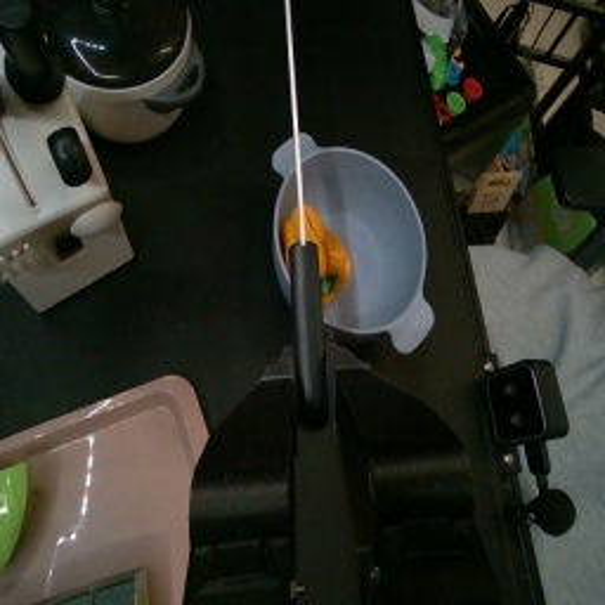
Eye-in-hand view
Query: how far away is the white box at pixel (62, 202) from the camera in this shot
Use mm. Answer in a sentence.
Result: The distance between the lens and the white box at pixel (62, 202) is 181 mm.
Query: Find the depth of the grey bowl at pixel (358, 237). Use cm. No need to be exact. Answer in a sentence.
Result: From the viewpoint of this photo, the grey bowl at pixel (358, 237) is 31 cm away.
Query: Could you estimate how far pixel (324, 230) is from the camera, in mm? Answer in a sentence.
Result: Pixel (324, 230) appears at a camera distance of 277 mm.
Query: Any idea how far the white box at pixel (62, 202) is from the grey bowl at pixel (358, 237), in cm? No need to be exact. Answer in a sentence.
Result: The 3D distance between the white box at pixel (62, 202) and the grey bowl at pixel (358, 237) comes to 21 cm.
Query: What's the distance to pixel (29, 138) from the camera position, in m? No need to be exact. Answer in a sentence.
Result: Pixel (29, 138) has a depth from the camera of 0.18 m.
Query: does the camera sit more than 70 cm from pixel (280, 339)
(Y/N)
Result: N
